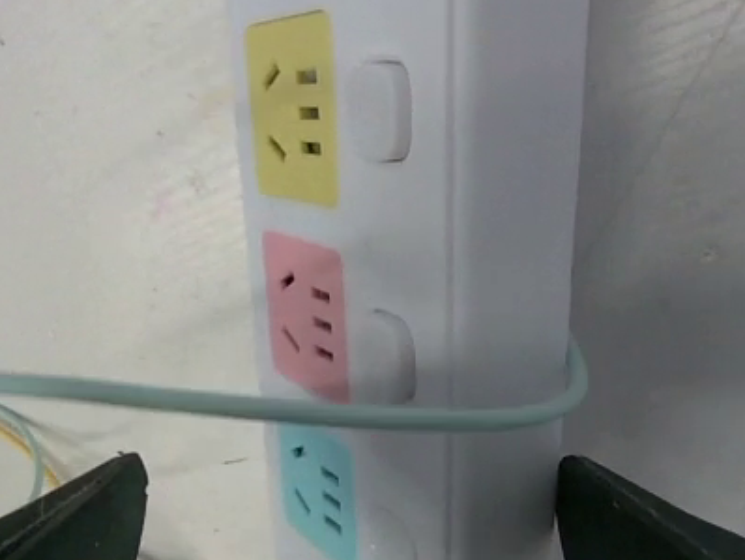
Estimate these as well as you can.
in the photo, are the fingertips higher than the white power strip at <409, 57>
No

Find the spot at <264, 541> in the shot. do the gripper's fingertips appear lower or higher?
Higher

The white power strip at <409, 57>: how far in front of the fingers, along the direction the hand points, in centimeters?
2.6 cm

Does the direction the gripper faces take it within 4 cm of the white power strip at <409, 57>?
No

